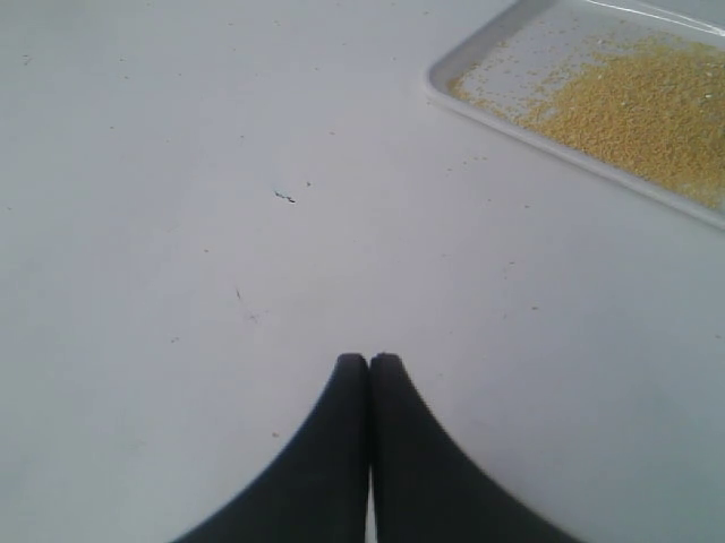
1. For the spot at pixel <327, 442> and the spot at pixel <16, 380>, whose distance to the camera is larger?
The spot at pixel <16, 380> is deeper.
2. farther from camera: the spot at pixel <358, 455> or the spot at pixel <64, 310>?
The spot at pixel <64, 310> is further away.
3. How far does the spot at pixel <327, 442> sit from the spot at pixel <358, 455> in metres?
About 0.005 meters.
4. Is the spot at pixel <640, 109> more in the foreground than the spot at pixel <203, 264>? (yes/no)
No
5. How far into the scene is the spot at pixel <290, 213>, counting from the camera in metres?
I'd say 0.304 meters.
